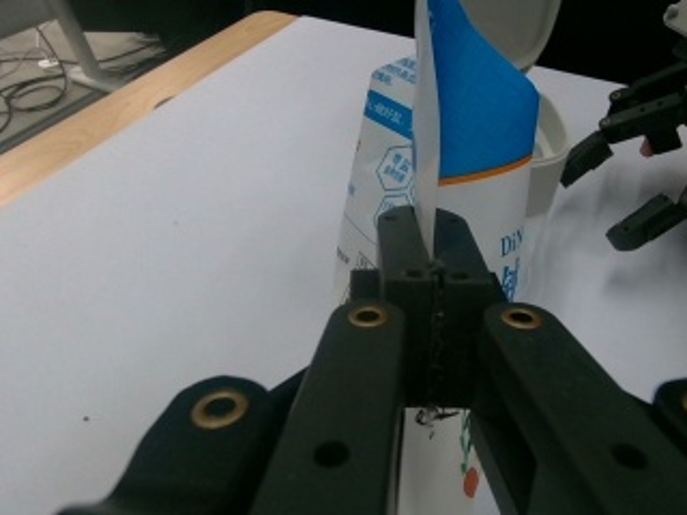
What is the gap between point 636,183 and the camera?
353 mm

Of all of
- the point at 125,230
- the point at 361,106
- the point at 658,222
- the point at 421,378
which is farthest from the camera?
the point at 361,106

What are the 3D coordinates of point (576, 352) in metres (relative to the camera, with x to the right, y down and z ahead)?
(0.035, 0.014, 0.067)

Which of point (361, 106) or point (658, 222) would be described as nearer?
point (658, 222)

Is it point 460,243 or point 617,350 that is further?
point 617,350

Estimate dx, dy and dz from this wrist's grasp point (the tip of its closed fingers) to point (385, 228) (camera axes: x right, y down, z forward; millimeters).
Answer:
(-10, -9, 1)

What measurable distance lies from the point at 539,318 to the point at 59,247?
1.150 feet

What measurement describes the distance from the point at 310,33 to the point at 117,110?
23.2cm

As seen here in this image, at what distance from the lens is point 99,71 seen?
6.066 feet

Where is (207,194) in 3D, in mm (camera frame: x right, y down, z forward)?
(-104, -49, 370)

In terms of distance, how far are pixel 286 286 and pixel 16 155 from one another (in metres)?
0.324

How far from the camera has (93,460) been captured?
9.39 inches

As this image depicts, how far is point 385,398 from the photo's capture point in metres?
0.061

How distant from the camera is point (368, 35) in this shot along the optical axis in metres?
0.546

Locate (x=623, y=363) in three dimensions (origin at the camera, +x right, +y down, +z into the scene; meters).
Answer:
(0.159, 0.060, 0.250)

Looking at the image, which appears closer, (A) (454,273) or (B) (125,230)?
(A) (454,273)

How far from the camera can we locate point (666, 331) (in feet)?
0.861

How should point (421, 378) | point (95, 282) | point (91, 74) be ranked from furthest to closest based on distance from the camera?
point (91, 74) > point (95, 282) > point (421, 378)

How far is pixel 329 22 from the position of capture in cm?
57.6

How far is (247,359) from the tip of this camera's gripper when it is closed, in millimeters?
185

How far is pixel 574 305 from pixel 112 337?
0.279 m

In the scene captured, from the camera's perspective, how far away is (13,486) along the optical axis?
0.234m

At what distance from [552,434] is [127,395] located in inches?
10.05

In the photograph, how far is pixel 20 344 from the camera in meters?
0.288

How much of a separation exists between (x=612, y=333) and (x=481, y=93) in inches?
8.53

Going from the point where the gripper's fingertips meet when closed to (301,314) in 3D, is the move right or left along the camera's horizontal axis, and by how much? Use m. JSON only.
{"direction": "left", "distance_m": 0.045}

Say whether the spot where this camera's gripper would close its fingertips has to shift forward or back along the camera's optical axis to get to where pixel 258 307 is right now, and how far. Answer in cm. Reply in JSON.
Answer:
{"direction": "forward", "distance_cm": 18.4}
